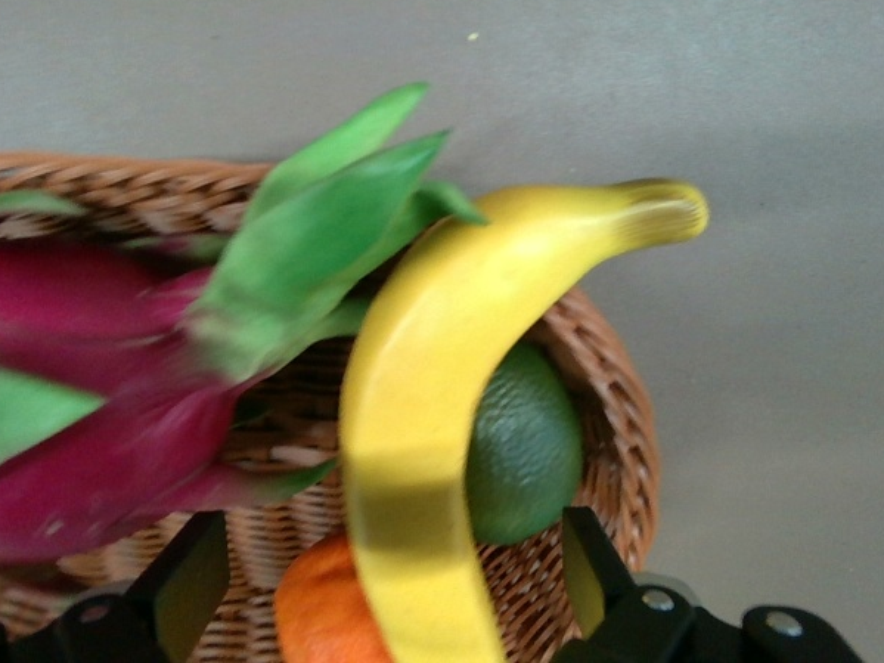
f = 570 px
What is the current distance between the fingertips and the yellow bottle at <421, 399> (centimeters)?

no yellow bottle in view

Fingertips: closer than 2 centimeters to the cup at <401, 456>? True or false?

not in the image

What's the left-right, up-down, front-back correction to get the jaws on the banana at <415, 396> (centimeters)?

right 0.6 / up 3.9 / back 1.2

